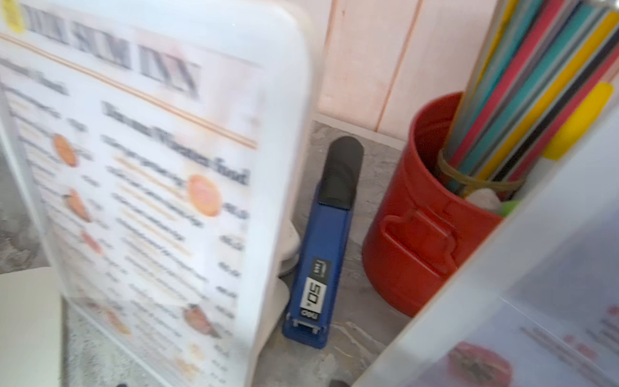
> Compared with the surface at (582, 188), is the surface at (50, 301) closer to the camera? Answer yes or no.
No.
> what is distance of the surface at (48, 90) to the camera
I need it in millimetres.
About 107 mm.
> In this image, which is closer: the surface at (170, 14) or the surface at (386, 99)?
The surface at (170, 14).
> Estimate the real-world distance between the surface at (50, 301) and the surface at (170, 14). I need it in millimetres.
About 264 mm.
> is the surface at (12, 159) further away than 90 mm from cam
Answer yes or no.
Yes.
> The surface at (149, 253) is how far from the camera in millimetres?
About 130 mm.
